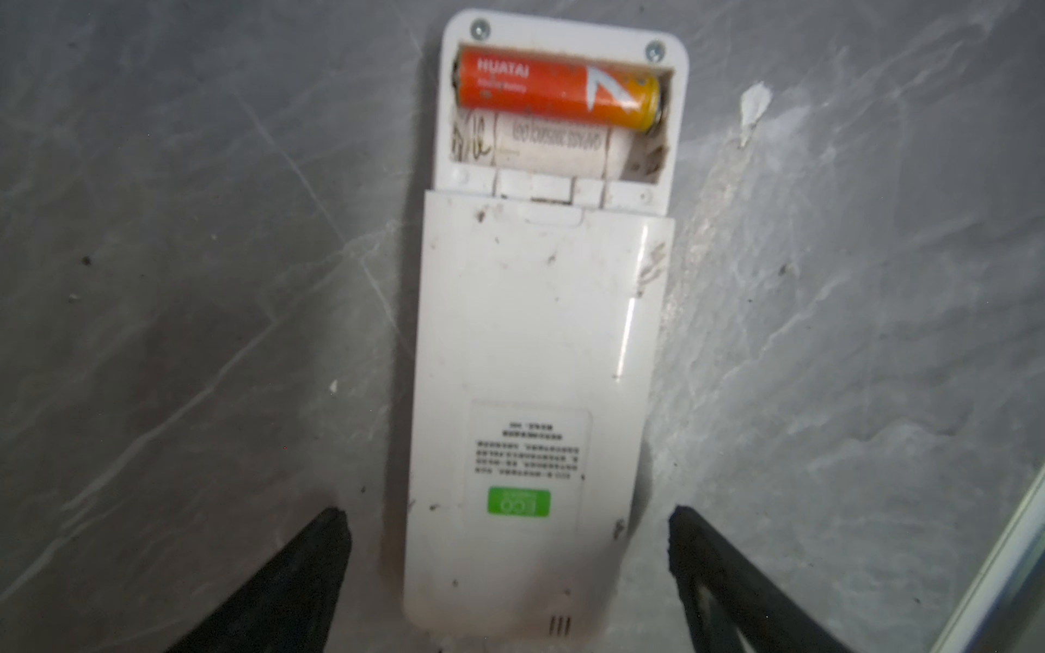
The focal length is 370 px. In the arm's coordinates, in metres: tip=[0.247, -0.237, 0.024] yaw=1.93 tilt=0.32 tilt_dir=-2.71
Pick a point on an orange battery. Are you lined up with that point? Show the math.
Orange battery: pixel (502, 80)
Where the gripper would land: (506, 532)
Offset right in the image ≈ -0.001 m
Offset up in the image ≈ 0.101 m
Image right, in the arm's axes = (cos(yaw), sin(yaw)) = (cos(1.93), sin(1.93)) = (-0.352, 0.936)
Image up, in the arm's axes = (-sin(yaw), cos(yaw)) = (-0.936, -0.352)
Move = offset right × image right + offset up × image up = -0.001 × (-0.352, 0.936) + 0.101 × (-0.936, -0.352) = (-0.094, -0.036) m
New position = tip + move = (0.247, -0.237) + (-0.094, -0.036) = (0.153, -0.273) m
Distance to move = √((-0.094)² + (-0.036)²) = 0.101 m
Lined up (within 0.02 m)? 0.101 ≥ 0.02, so no
